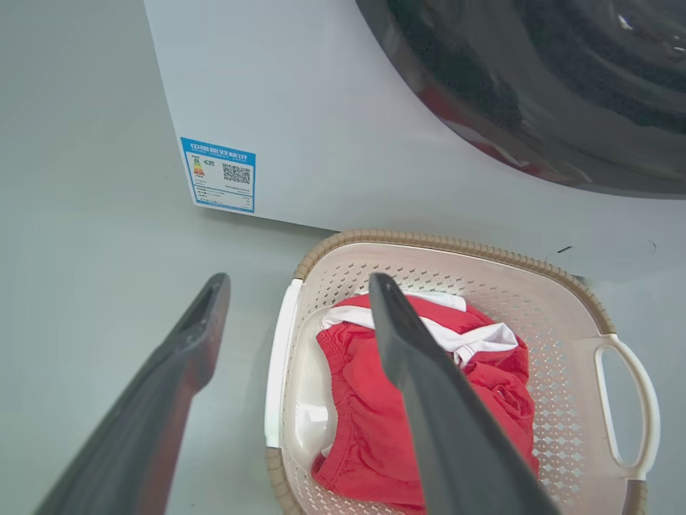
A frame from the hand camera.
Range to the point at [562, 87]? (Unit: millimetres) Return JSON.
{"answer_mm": 212}
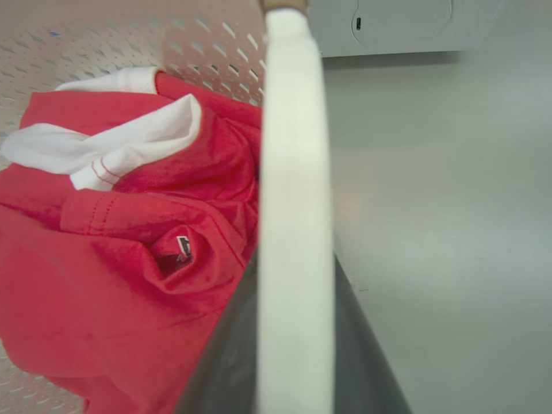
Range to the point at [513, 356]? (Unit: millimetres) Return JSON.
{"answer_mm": 274}
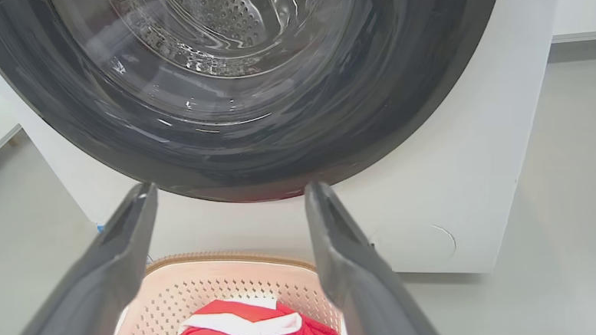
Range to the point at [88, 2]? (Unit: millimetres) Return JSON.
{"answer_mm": 378}
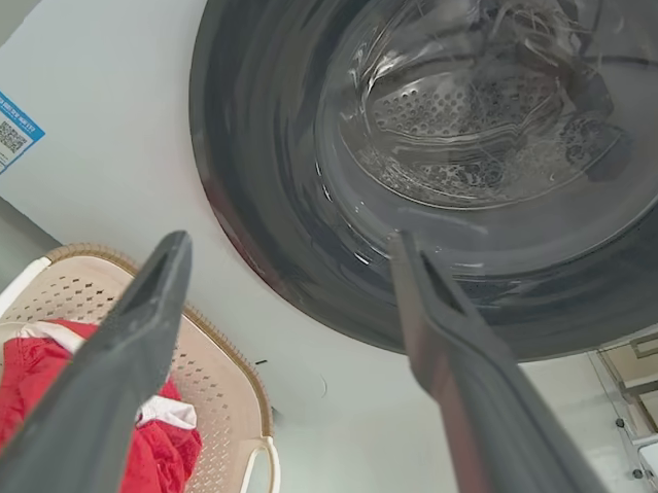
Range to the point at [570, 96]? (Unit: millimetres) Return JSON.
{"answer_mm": 416}
